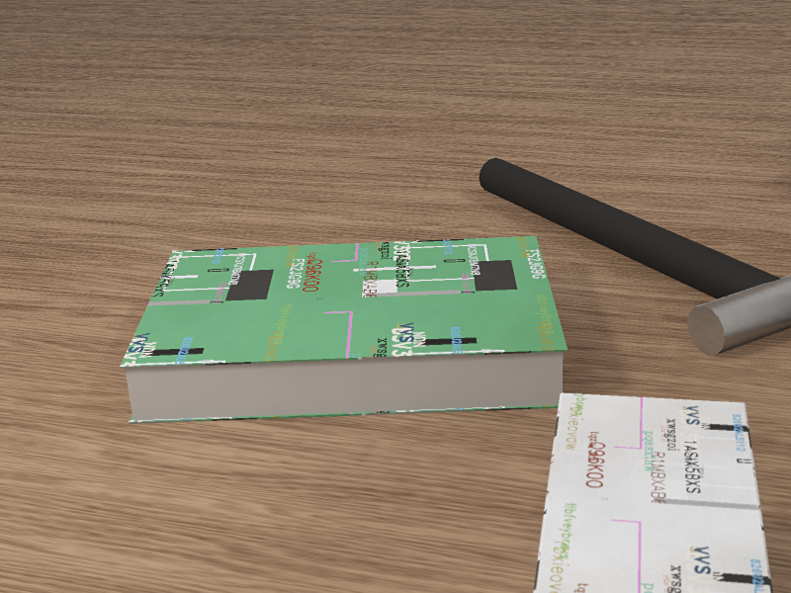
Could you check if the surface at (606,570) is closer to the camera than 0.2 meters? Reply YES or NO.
NO
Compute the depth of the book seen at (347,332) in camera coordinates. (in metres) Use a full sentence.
The distance from the camera to the book seen at (347,332) is 0.587 meters.
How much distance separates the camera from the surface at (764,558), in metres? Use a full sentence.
The range from the camera to the surface at (764,558) is 0.342 meters.
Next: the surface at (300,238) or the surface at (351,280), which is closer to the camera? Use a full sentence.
In the comparison between the surface at (300,238) and the surface at (351,280), the closer to the camera is the surface at (351,280).
